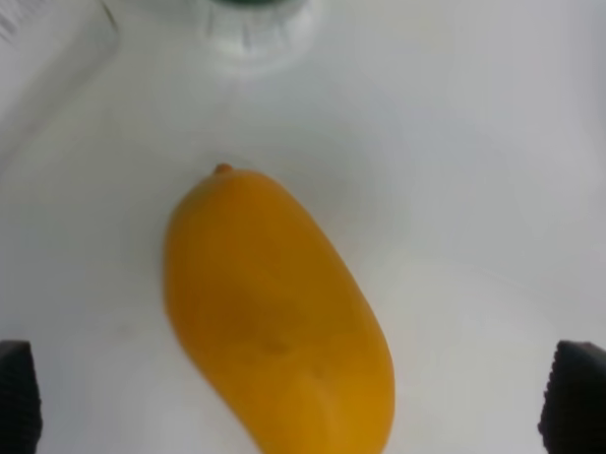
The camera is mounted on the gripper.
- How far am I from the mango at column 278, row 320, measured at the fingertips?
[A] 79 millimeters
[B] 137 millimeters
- [A]
